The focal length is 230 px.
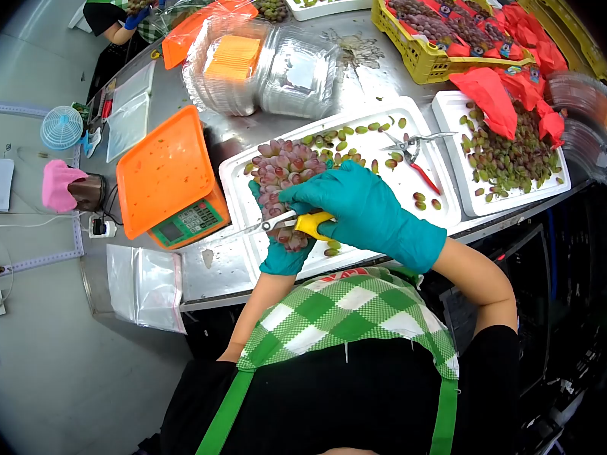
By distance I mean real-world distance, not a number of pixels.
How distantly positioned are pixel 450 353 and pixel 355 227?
0.489 ft

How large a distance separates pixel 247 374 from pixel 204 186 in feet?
1.208

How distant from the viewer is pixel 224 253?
55.0cm

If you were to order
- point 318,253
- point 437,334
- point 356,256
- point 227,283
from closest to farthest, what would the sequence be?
point 437,334 → point 356,256 → point 318,253 → point 227,283

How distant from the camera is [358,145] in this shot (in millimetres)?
474

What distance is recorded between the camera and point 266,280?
1.084 feet

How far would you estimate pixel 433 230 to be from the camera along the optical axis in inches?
8.31

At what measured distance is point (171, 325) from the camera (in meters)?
0.569

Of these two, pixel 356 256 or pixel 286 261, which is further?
pixel 356 256

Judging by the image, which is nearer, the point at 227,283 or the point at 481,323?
the point at 481,323

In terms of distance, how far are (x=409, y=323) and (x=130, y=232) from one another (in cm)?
60.3

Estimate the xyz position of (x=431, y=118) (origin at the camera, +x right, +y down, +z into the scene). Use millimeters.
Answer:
(317, -271, 468)

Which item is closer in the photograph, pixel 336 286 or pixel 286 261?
pixel 336 286

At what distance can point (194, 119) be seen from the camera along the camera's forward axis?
434 mm

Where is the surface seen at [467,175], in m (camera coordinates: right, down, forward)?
(0.362, -0.115, 0.411)

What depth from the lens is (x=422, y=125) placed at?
0.425m

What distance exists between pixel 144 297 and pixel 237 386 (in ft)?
2.022

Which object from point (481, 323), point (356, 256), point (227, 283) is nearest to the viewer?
point (481, 323)

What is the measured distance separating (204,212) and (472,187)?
1.971 feet

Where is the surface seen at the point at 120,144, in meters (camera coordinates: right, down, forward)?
(-0.685, -0.320, 0.638)

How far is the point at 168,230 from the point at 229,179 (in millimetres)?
206

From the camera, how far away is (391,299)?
0.642 feet

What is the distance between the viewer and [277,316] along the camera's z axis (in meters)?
0.216
